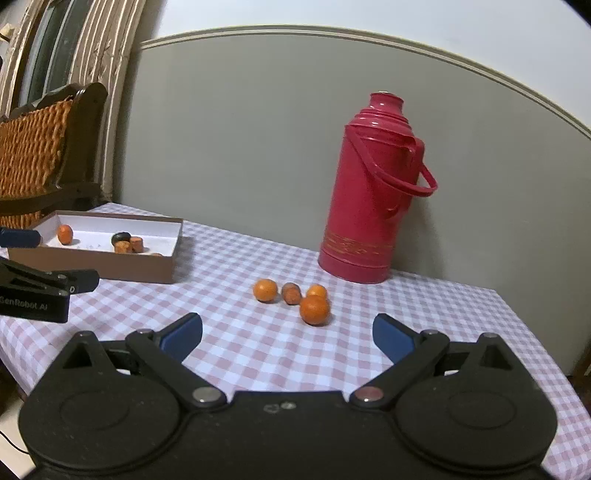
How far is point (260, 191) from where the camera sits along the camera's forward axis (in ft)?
2.223

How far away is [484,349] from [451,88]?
672 mm

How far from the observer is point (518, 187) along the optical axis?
0.500 meters

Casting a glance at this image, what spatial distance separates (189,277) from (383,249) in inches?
13.94

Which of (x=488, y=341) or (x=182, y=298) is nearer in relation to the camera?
(x=488, y=341)

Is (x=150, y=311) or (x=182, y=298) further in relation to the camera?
(x=182, y=298)

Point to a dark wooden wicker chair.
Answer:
[40, 147]

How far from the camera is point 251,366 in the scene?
27.1 cm

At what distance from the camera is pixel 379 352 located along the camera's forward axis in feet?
1.053

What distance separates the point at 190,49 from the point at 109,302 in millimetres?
721

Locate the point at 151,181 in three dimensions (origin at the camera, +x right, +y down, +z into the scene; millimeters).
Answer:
(-421, -212, 752)

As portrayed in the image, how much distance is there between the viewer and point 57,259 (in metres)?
0.322

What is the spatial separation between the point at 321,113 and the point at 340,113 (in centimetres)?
4.4

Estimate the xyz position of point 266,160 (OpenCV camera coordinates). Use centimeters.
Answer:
(-5.5, -21.9, 65.1)

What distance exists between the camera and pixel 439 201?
1.878 feet

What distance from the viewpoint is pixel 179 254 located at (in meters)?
0.499

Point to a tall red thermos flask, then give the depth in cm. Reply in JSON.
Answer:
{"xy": [373, 192], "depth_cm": 46.2}

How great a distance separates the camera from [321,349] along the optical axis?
0.314 metres

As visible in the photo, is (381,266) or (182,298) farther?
(381,266)
